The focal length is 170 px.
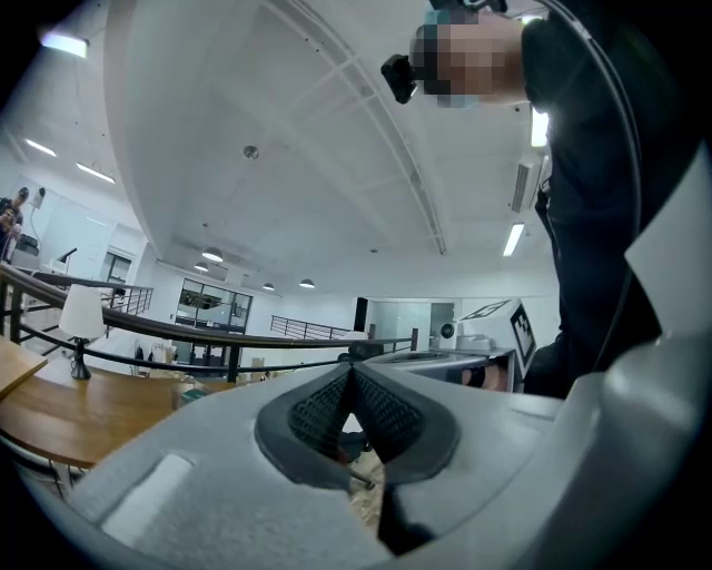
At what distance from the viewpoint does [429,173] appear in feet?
7.049

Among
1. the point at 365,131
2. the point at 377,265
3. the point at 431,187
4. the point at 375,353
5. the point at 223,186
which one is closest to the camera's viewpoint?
the point at 375,353

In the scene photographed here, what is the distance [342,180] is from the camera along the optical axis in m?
2.746

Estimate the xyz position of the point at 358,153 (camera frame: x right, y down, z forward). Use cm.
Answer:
(6.7, -197.6, 217.1)

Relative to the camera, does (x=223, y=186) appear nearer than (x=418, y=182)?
No

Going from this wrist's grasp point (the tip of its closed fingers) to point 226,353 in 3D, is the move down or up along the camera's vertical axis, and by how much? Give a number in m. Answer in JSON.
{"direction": "down", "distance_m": 3.406}

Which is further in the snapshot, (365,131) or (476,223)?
(476,223)

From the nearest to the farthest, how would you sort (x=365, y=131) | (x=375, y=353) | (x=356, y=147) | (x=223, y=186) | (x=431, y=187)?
(x=375, y=353), (x=365, y=131), (x=356, y=147), (x=431, y=187), (x=223, y=186)

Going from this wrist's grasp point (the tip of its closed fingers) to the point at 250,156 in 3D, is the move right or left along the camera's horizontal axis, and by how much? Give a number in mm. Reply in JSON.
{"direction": "left", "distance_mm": 1245}

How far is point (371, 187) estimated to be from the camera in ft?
9.299

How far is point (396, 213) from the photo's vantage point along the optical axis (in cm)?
343.5

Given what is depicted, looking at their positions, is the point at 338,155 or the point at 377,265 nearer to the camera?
the point at 338,155

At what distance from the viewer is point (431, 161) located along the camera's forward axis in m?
1.968

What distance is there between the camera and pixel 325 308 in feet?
21.138

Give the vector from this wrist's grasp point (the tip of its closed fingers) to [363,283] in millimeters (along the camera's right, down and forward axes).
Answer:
(291, -61, 5539)

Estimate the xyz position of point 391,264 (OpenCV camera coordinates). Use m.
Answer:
(1.179, -0.617, 5.308)

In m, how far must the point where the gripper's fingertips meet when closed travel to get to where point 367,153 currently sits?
2.872

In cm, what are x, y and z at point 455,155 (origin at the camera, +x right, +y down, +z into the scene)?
(141.1, -179.2, 179.8)

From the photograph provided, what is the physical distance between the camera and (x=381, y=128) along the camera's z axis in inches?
62.52

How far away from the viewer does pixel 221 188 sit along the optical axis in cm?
286.2

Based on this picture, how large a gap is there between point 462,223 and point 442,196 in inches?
39.41

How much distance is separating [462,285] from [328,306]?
4.642m

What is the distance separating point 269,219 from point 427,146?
3.982 metres

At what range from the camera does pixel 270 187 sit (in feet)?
9.721

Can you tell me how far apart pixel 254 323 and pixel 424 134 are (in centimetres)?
816.7

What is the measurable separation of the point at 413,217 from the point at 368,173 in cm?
148.6

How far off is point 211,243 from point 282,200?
407.4 cm
